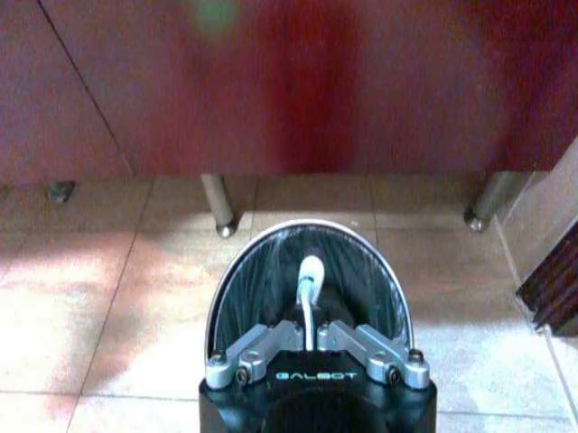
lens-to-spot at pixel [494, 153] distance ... 0.497 meters
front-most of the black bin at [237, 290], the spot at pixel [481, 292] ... The black bin at [237, 290]
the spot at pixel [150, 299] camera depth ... 0.668 meters
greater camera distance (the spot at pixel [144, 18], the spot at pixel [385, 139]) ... The spot at pixel [385, 139]
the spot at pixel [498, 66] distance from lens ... 0.406 meters
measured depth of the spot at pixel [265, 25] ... 0.387 meters
